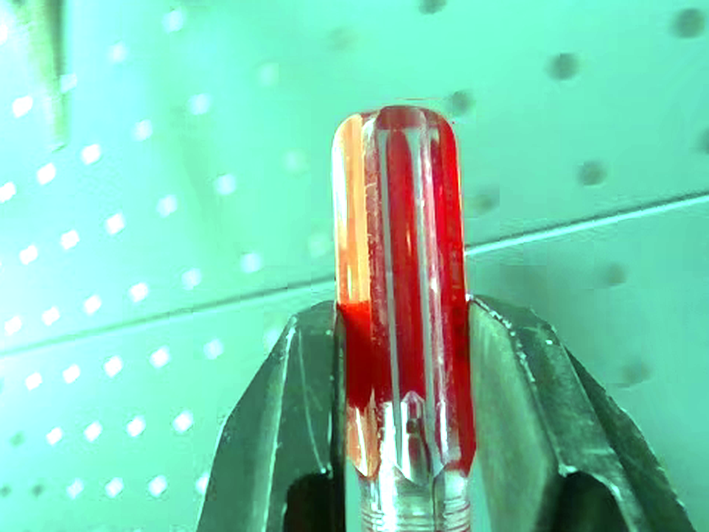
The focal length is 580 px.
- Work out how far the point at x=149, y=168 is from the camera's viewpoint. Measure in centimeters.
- 18.4 centimeters
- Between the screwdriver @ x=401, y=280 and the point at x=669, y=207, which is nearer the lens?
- the screwdriver @ x=401, y=280
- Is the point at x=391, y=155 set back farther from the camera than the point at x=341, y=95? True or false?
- false
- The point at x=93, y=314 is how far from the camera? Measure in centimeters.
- 20.4 centimeters
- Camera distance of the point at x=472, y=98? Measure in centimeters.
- 14.8 centimeters
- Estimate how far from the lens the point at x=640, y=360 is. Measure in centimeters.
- 15.0 centimeters
